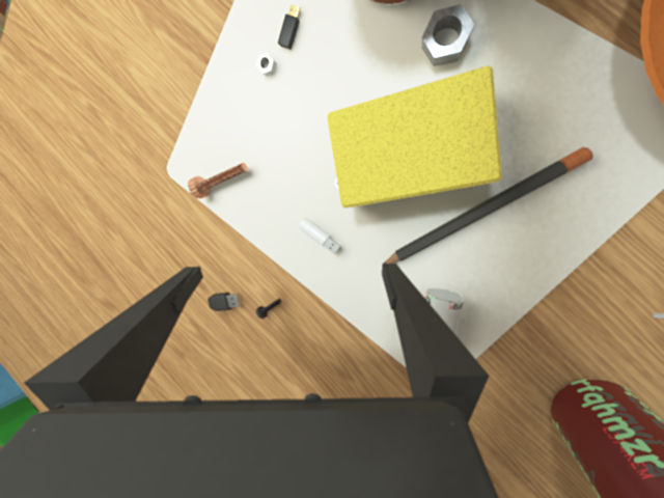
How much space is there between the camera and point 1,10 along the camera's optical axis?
57.88 inches

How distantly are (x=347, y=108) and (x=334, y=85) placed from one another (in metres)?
0.051

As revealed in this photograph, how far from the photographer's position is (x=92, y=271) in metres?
0.323

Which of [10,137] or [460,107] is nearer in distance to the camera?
[460,107]

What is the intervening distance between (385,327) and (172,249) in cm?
22.4

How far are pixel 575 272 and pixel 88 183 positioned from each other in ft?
1.483

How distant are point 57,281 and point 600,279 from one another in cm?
54.8

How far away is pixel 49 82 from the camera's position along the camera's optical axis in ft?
0.952

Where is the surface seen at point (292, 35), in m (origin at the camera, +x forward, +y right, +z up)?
(0.202, -0.029, 0.157)

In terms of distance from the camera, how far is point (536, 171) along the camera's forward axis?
0.584 feet

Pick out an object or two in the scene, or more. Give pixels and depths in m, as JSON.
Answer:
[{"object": "pencil", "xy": [494, 203], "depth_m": 0.180}, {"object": "sponge", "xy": [418, 140], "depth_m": 0.160}, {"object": "plug", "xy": [319, 236], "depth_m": 0.218}, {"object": "bolt", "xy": [265, 310], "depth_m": 0.252}, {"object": "nut", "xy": [263, 61], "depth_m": 0.214}]

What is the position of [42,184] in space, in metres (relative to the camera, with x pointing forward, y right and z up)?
(0.322, -0.340, 0.076)

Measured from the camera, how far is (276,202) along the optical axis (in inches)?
9.30

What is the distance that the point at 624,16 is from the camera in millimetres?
155

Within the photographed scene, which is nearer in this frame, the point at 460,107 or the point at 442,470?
the point at 442,470

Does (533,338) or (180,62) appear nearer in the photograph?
(533,338)

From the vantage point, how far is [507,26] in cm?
16.9

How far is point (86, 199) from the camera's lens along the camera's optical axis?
1.001 feet
